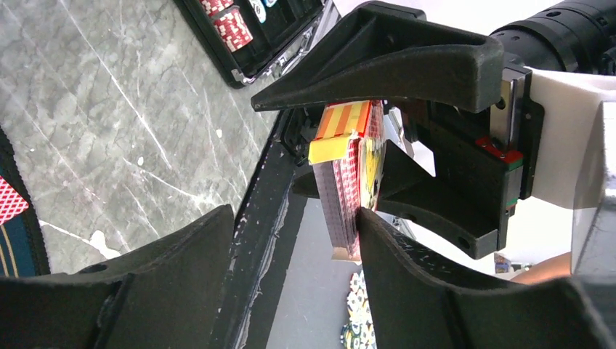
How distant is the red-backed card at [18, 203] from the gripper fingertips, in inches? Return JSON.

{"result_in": 8.2}

